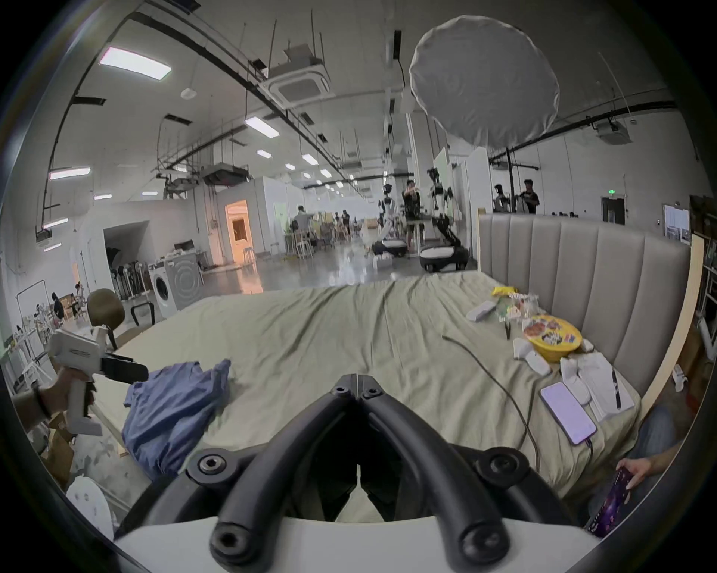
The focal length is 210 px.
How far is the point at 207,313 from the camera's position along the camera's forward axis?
1007 millimetres

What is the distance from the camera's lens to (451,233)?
2.83 metres

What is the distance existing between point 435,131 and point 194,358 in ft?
22.73

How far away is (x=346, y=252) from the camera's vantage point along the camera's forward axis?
5.64 m

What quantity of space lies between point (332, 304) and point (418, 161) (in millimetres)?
5818

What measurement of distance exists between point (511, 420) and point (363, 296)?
2.624 feet

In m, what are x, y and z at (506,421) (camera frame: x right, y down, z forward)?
(0.274, 0.250, 0.275)

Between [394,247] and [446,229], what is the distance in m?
1.38

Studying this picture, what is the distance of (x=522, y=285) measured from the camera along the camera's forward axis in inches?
28.34

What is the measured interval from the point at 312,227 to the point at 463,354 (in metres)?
6.49

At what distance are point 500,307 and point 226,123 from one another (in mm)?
7798

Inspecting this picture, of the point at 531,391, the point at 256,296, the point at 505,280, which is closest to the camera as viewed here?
the point at 531,391

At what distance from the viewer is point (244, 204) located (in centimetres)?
648.6

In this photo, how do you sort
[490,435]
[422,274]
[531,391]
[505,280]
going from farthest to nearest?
[422,274], [505,280], [531,391], [490,435]

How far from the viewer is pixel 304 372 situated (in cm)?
51.1

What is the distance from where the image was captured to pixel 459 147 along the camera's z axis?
507.7cm

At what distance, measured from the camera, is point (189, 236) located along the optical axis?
19.625 feet

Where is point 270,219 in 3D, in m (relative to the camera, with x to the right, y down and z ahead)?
(-2.993, -2.290, 6.599)

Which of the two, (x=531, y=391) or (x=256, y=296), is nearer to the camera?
(x=531, y=391)

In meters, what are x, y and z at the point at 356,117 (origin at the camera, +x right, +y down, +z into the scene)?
(-0.069, -5.935, 5.899)

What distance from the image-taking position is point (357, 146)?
6741 millimetres

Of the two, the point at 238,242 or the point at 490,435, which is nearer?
the point at 490,435
